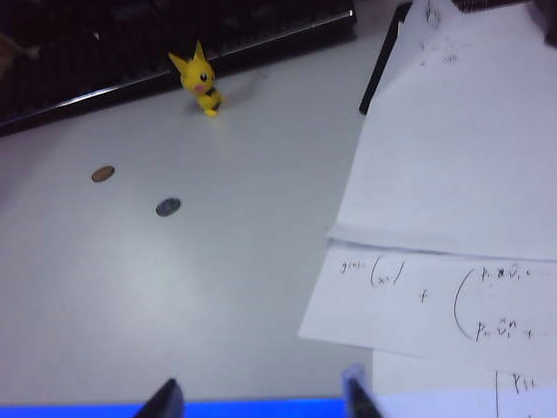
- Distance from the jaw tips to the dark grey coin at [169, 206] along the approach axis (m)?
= 0.228
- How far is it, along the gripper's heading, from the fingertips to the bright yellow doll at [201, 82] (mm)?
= 341
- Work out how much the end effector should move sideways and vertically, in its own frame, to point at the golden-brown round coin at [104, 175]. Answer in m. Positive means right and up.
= (-0.173, -0.102)
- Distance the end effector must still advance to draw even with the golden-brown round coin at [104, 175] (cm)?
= 28.9
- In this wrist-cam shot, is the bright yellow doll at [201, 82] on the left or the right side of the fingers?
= left
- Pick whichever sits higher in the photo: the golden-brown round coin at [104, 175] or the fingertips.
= the golden-brown round coin at [104, 175]
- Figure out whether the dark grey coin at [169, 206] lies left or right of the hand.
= left
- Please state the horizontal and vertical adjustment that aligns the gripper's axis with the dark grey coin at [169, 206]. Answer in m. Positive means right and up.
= (-0.098, -0.095)
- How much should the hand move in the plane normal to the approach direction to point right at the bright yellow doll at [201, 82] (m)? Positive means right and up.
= (-0.091, -0.035)
